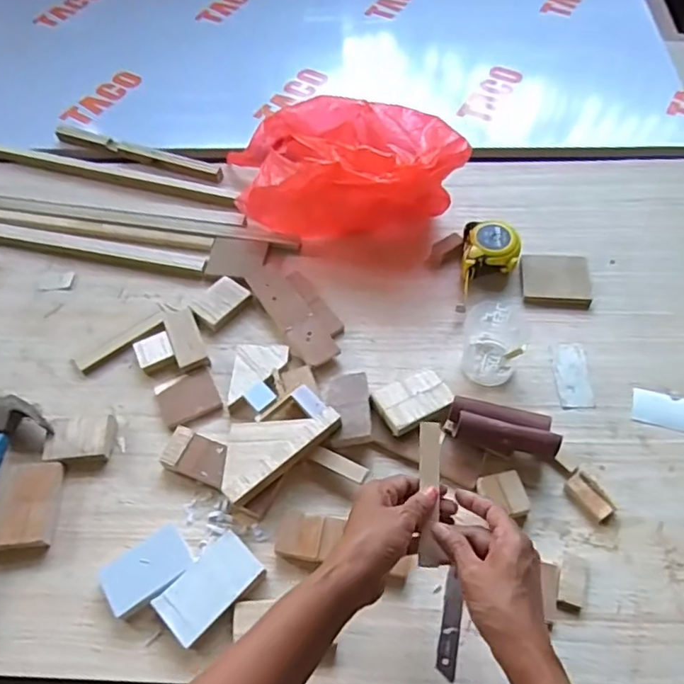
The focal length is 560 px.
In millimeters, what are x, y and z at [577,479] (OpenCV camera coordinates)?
(234, 137, 557)

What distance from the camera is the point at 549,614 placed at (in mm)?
498

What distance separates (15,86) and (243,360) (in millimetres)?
1047

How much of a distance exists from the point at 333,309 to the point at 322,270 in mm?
67

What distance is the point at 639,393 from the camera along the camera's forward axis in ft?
2.00

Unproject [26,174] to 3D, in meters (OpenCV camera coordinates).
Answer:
(-0.447, -0.238, 0.806)

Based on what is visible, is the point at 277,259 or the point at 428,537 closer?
the point at 428,537

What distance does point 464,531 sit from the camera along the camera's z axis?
0.45 meters

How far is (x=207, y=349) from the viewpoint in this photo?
66.9cm

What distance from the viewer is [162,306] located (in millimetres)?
707

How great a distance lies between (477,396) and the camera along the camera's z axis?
62.7cm

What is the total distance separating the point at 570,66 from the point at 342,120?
175.2cm

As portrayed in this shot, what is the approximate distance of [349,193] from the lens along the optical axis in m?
0.71

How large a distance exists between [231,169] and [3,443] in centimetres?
48.4

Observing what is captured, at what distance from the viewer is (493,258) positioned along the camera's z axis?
2.254 feet

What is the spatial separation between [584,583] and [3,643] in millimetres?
527

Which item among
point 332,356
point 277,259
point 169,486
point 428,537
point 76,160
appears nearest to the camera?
point 428,537

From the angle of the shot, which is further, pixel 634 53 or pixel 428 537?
pixel 634 53

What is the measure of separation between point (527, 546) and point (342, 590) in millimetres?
141

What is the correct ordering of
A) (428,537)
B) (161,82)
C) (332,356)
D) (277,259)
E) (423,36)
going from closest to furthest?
(428,537), (332,356), (277,259), (161,82), (423,36)

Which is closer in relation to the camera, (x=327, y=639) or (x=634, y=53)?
(x=327, y=639)

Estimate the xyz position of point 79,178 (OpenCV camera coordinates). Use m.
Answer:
(-0.377, -0.235, 0.817)

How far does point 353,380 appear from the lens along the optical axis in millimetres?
627
